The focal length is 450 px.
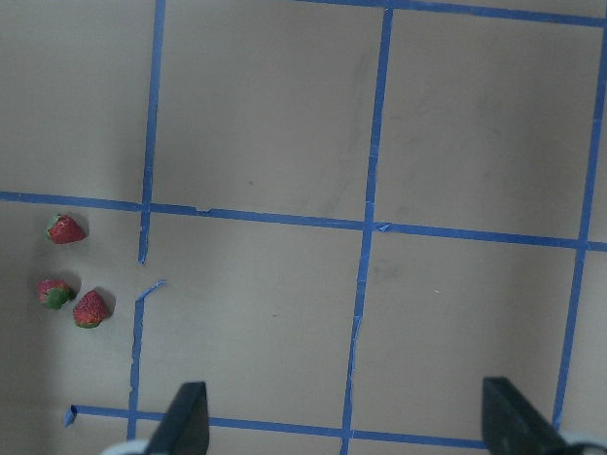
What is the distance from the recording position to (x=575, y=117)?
0.481 m

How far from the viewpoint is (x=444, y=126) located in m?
0.484

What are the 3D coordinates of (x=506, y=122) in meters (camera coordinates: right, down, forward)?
(0.218, -0.112, 0.482)

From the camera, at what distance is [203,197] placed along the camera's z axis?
0.493 meters

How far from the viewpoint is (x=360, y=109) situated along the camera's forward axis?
19.04 inches

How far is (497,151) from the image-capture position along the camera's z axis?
48.5cm

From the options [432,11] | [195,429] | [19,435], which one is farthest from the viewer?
[19,435]

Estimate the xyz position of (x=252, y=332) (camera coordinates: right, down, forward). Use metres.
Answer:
(-0.057, 0.117, 0.504)

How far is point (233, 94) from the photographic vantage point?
48.4cm

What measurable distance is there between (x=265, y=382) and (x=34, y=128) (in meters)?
0.376

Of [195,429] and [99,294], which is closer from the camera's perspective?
[195,429]

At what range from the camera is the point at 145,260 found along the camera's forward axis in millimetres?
500

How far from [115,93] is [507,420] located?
0.486 metres

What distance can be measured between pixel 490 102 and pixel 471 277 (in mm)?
190

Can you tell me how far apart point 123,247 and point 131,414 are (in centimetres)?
19.2

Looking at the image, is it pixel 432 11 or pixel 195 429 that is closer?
pixel 195 429

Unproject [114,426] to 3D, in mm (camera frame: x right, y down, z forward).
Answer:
(-216, 227, 515)

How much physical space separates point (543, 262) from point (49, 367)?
1.852 ft

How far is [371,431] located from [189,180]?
347mm

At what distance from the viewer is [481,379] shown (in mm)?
505

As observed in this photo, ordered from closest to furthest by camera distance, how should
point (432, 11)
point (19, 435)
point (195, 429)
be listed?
point (195, 429)
point (432, 11)
point (19, 435)

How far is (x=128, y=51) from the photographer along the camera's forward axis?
0.482 meters
